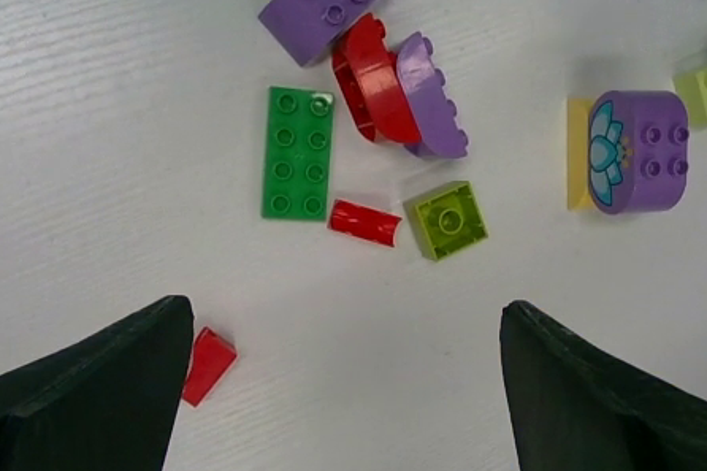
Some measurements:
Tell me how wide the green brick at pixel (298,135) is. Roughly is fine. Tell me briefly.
Around 3 cm, I'd say.

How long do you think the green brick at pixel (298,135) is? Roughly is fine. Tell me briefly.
Somewhere around 6 cm.

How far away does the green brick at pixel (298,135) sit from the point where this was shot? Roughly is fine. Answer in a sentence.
It's roughly 30 cm from the lens.

